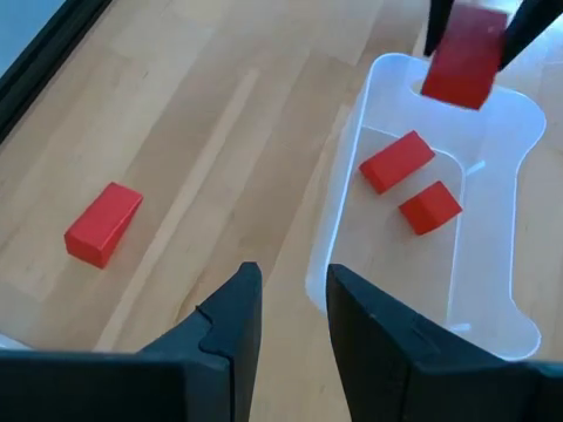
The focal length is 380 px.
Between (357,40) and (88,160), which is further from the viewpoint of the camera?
(357,40)

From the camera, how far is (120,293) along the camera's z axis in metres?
0.27

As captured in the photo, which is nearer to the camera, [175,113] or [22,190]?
[22,190]

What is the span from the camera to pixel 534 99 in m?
0.42

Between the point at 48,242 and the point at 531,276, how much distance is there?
0.40m

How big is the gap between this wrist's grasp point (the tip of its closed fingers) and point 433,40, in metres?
0.16

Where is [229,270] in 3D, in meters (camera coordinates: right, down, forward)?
(-0.041, 0.046, 0.295)

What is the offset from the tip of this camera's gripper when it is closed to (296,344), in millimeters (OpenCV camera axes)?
(8, 80, 175)

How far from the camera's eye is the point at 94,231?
0.867 ft

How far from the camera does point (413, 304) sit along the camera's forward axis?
0.31 metres

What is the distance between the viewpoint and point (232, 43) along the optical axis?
0.37 meters

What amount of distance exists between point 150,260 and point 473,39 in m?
0.25

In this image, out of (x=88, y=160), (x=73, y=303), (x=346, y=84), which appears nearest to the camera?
(x=73, y=303)

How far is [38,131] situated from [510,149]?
387 mm

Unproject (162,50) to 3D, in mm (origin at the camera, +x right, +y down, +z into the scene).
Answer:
(-113, -151, 351)

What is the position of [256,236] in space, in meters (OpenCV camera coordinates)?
(-0.021, 0.021, 0.308)

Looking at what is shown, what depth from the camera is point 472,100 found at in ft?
0.66

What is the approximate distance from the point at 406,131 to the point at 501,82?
0.460 feet

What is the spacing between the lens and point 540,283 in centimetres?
34.4

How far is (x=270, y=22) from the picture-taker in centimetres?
38.8

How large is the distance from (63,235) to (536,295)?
1.266 ft

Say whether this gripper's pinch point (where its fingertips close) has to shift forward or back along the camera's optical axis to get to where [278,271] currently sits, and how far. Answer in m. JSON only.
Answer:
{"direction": "forward", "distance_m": 0.192}

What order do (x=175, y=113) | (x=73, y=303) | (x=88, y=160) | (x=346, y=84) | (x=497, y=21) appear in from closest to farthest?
(x=497, y=21), (x=73, y=303), (x=88, y=160), (x=175, y=113), (x=346, y=84)

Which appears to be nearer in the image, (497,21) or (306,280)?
(497,21)

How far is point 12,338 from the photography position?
247 millimetres

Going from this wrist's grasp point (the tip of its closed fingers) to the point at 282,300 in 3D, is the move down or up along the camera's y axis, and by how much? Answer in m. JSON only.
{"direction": "down", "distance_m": 0.049}

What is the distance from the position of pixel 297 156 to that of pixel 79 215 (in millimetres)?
187
